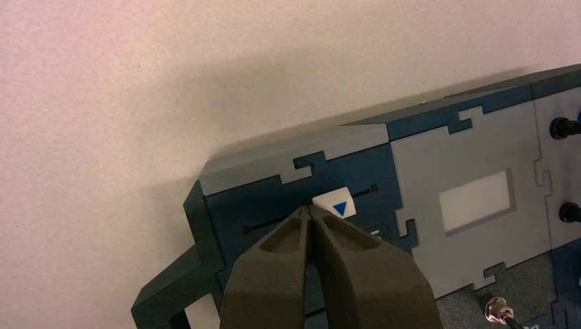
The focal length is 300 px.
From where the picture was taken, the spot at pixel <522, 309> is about 191 mm away.
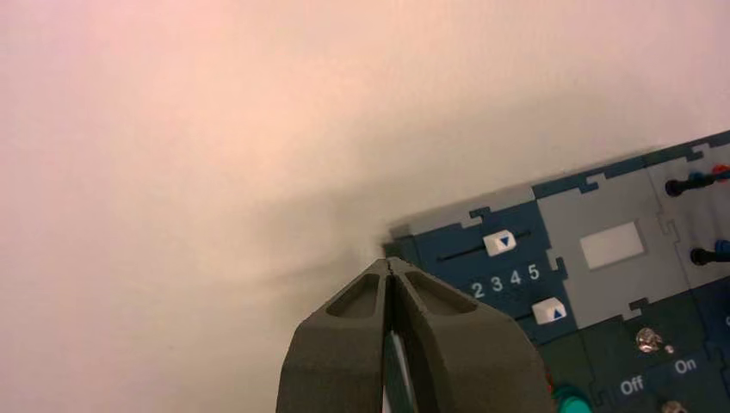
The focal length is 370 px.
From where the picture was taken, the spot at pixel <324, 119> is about 353 mm away.
